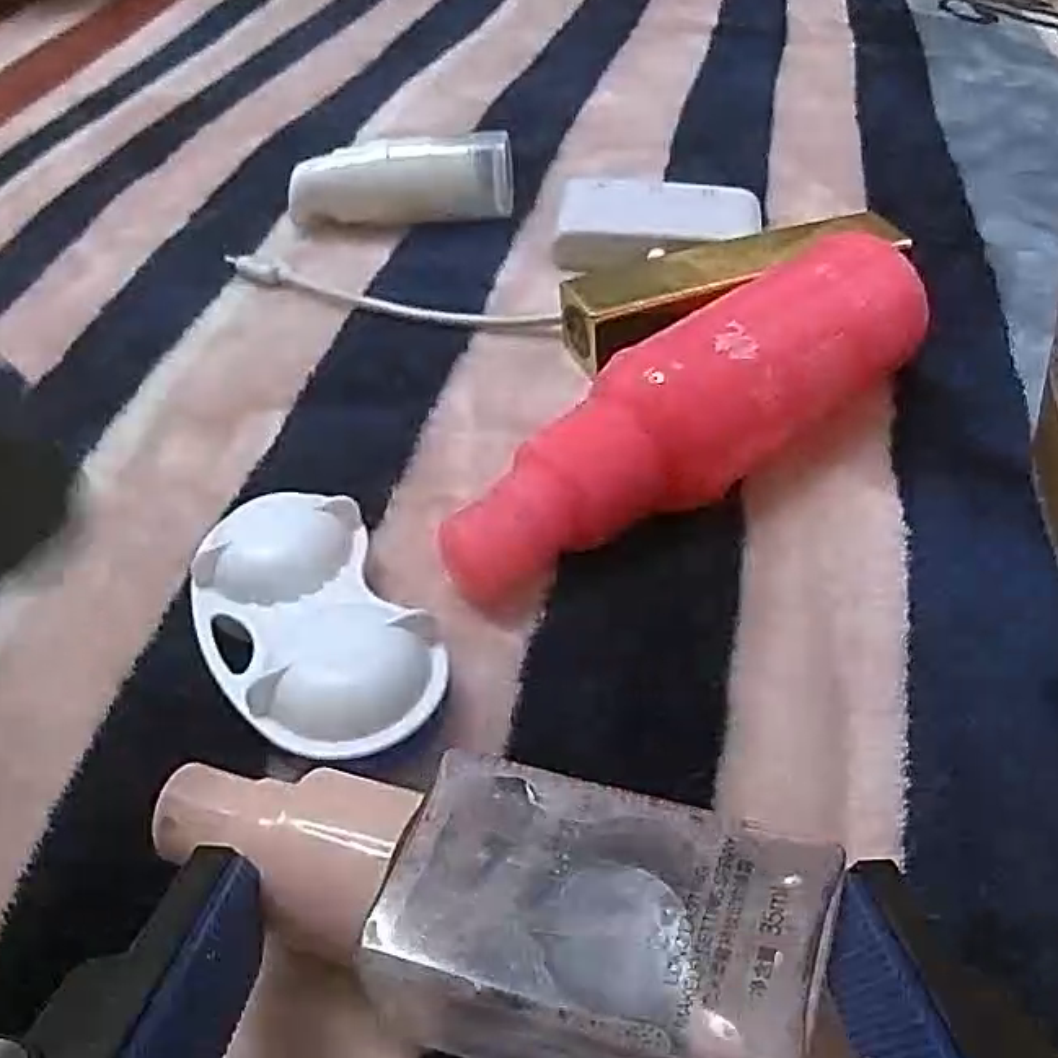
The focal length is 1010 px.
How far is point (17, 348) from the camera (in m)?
0.239
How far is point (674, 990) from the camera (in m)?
0.099
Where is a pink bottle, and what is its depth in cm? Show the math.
Pixel: (698, 416)
Opposite edges: (638, 344), (723, 495)
Span in the image = √((723 - 638)² + (495 - 344)²) = 173 px
True span ≈ 3.2 cm
Distance from the camera = focal length × true span / span in the image = 1010 × 3.2 / 173 = 18.7 cm
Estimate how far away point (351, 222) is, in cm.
26.7
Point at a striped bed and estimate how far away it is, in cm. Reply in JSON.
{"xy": [665, 57], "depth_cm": 35.7}
